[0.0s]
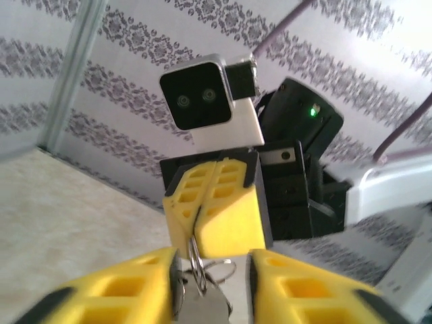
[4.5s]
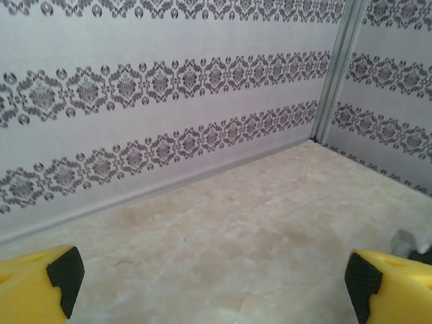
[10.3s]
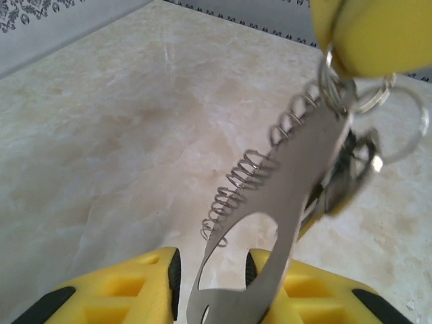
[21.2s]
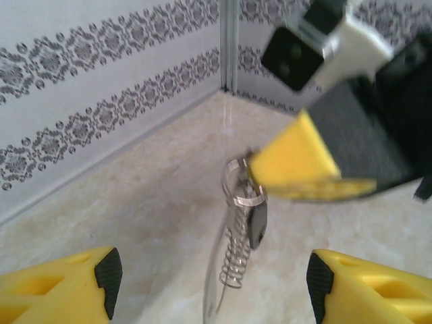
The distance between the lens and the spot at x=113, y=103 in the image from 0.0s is 67.9 centimetres.
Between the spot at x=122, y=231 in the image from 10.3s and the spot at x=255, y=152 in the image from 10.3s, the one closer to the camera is the spot at x=122, y=231 in the image from 10.3s.
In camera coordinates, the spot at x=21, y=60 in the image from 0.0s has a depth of 51.3 centimetres.
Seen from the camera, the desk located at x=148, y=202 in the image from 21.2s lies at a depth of 45.8 centimetres.
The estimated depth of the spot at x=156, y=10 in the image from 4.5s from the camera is 40.4 centimetres.
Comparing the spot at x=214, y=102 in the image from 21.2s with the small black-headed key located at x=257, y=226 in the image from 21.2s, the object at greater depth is the spot at x=214, y=102 in the image from 21.2s.
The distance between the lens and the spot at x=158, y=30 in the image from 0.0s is 61.9 centimetres.
